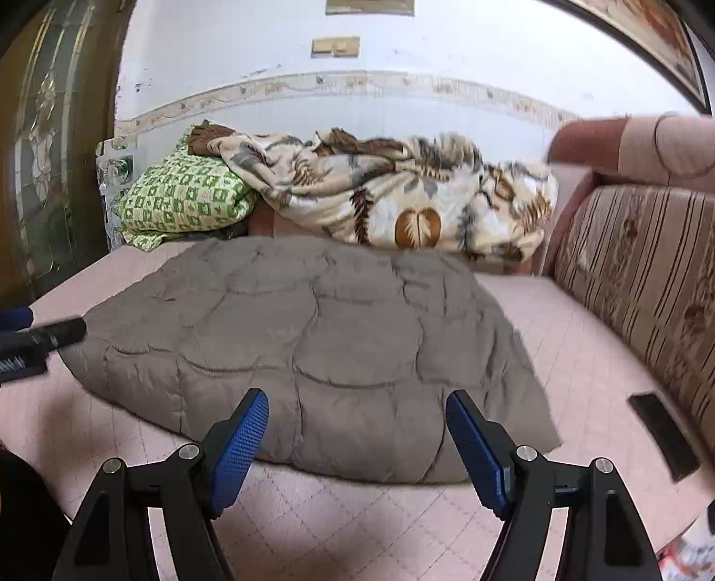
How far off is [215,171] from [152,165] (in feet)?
1.292

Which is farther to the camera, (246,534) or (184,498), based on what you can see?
(246,534)

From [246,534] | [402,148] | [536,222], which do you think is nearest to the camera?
[246,534]

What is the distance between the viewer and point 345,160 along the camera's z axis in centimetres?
76.6

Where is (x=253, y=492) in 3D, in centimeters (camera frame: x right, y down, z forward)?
(-8.1, 15.4, 17.7)

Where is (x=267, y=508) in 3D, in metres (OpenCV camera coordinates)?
(-0.068, 0.161, 0.166)

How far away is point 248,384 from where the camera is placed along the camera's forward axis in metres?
0.186

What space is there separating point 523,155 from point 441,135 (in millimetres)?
351

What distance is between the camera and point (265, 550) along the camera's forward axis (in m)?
0.135

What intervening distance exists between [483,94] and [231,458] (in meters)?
1.156

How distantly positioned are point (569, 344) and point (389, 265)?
337 mm

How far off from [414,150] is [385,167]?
15.0 cm

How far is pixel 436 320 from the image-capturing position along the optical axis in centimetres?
27.4

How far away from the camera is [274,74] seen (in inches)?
33.25

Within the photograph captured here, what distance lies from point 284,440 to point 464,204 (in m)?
0.662

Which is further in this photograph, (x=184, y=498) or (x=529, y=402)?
(x=529, y=402)

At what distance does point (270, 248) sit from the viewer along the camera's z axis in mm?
381

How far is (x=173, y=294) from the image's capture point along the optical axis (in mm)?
282

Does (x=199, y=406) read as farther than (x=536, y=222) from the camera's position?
No

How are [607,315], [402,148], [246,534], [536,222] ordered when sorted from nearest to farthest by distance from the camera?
[246,534], [607,315], [536,222], [402,148]

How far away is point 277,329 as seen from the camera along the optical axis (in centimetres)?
23.0

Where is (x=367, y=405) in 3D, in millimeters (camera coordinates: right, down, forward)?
(7, 76, 183)

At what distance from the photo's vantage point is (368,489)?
0.190 metres
